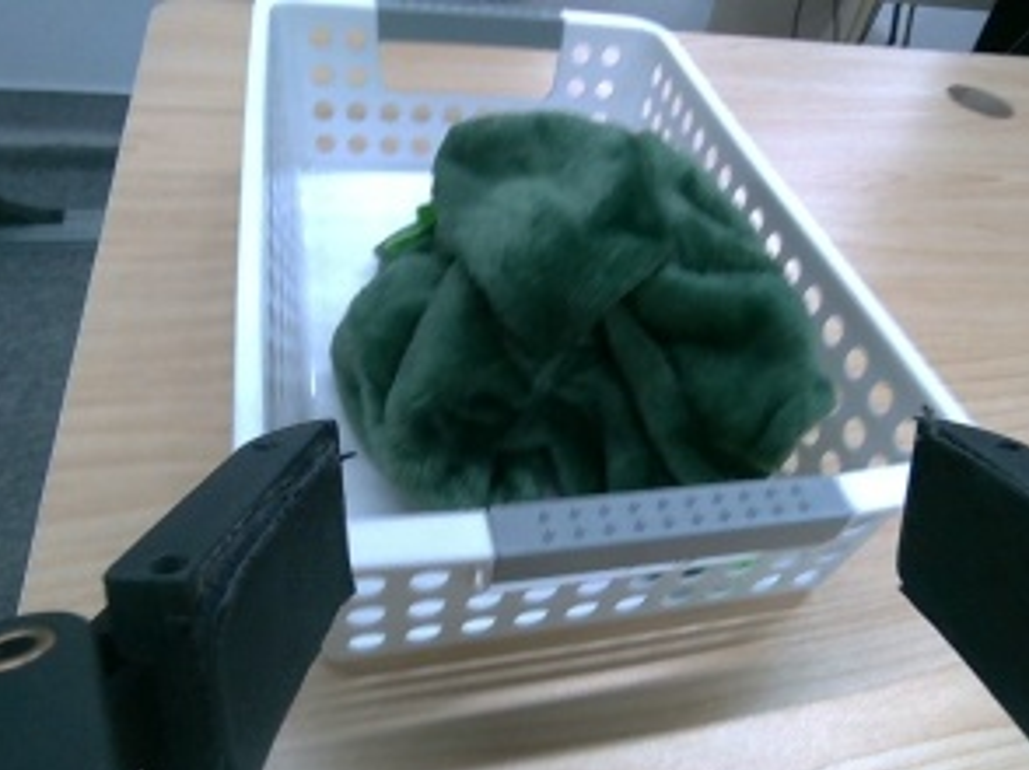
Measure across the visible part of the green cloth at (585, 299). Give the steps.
True span ≈ 12.6 cm
Opposite edges: (340, 326), (782, 279)
Span in the image = √((782 - 340)² + (326 - 279)²) = 444 px
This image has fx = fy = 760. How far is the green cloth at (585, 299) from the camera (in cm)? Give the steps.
Distance = focal length × true span / span in the image = 760 × 12.6 / 444 = 21.6 cm
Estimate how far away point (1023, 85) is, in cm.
57.9
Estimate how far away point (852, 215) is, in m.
0.403
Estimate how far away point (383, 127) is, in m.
0.339
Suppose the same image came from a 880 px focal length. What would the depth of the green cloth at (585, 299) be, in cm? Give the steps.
Distance = focal length × true span / span in the image = 880 × 12.6 / 444 = 25.0 cm
